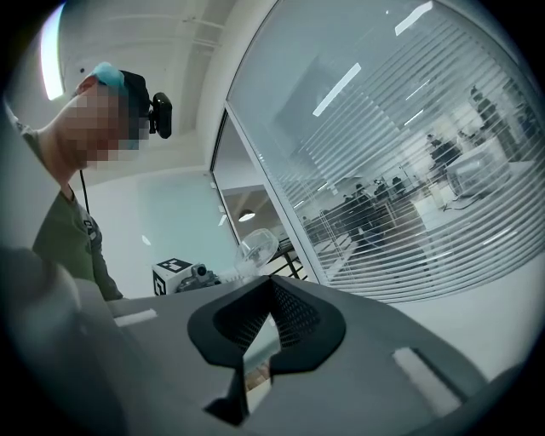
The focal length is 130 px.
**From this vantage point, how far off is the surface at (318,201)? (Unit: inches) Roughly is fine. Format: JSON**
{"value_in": 20}

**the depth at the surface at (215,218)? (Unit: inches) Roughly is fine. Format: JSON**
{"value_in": 54}

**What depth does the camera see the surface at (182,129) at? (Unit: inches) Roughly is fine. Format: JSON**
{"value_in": 63}

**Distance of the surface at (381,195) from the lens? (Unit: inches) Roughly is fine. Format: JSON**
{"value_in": 13}

